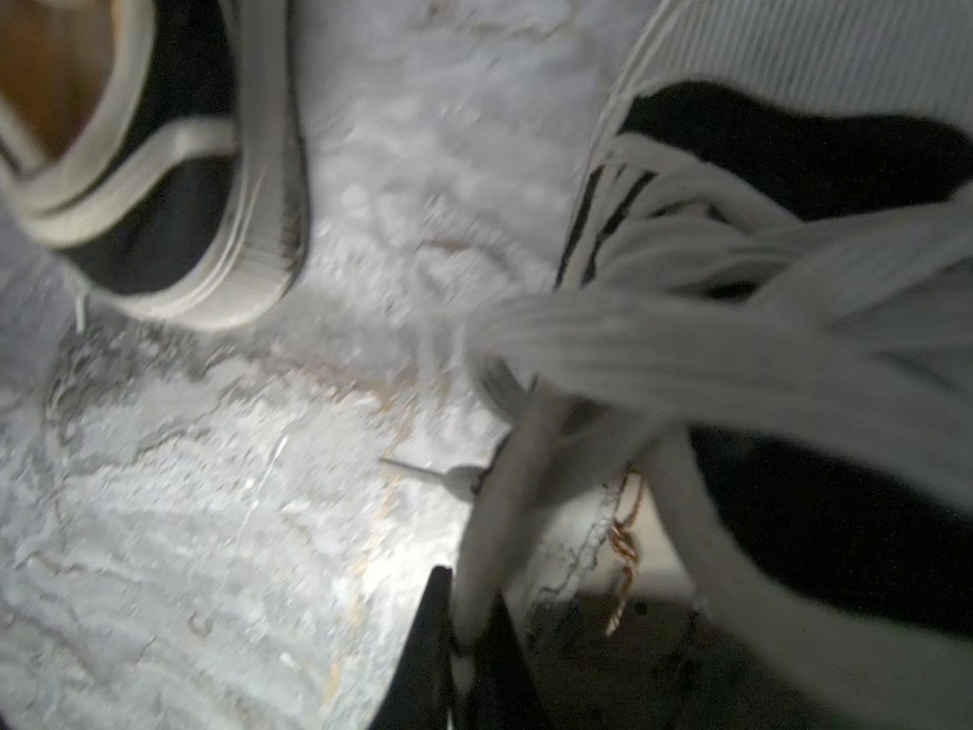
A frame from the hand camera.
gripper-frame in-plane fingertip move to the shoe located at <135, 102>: 8.5 centimeters to the left / 9.6 centimeters up.
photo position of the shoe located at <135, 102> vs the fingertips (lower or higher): Higher.
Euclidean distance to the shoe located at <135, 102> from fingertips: 14.1 centimeters.
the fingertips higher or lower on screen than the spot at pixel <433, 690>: Higher.
